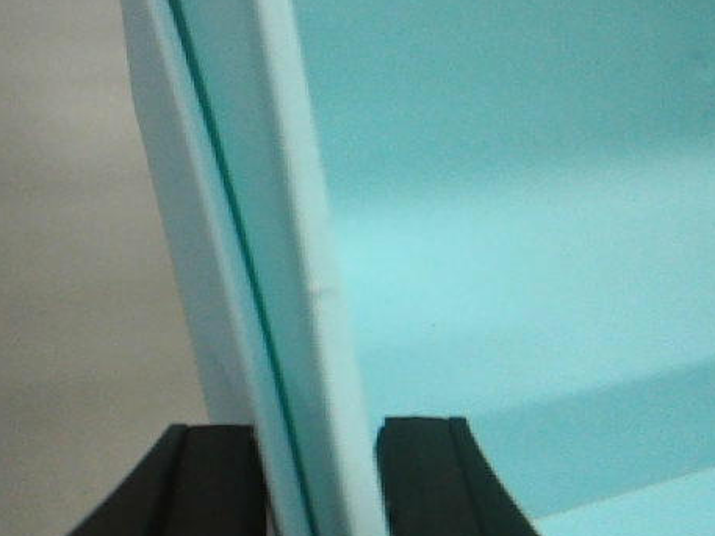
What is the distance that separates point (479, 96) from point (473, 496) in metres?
0.149

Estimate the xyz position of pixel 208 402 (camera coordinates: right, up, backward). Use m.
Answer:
(-0.038, -0.035, -0.197)

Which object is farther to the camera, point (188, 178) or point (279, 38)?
point (188, 178)

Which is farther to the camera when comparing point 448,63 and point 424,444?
point 448,63

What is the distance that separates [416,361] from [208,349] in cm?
7.9

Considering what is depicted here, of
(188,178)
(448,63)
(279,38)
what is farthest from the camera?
(448,63)

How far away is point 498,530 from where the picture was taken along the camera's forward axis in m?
0.083

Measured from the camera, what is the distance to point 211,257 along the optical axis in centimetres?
11.8

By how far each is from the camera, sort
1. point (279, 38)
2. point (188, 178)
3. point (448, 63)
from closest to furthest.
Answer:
point (279, 38) → point (188, 178) → point (448, 63)

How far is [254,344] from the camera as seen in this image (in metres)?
0.101

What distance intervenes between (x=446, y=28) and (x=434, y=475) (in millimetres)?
144

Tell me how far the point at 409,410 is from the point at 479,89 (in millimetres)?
94

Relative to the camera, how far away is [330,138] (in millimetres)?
215

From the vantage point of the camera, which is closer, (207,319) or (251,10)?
(251,10)

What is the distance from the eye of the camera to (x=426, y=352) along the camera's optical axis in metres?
0.223

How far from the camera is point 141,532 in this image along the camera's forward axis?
0.080 m

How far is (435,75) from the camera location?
211mm

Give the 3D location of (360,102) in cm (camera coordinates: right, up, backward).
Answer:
(0.1, 4.5, -21.0)

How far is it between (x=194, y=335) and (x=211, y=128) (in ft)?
0.331

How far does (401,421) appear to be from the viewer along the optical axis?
0.099m

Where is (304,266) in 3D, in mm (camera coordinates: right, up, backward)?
(-6, 0, -81)

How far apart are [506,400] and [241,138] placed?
0.493 feet

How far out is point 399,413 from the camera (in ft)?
0.757
